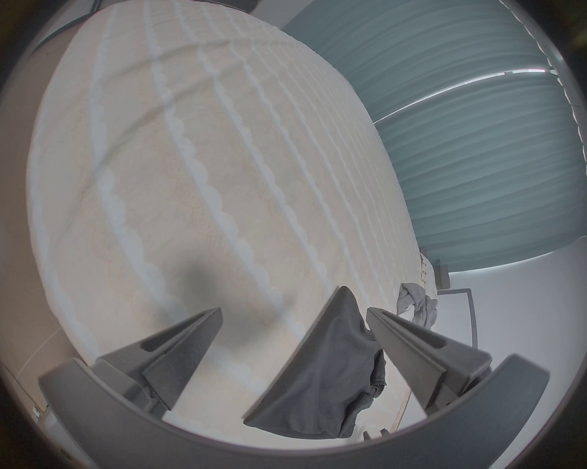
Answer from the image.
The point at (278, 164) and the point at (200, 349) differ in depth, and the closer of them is the point at (200, 349).
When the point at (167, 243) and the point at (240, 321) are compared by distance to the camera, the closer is the point at (167, 243).
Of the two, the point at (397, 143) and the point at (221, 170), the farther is the point at (397, 143).
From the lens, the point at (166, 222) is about ten centimetres away.
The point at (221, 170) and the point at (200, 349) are fifteen centimetres apart.
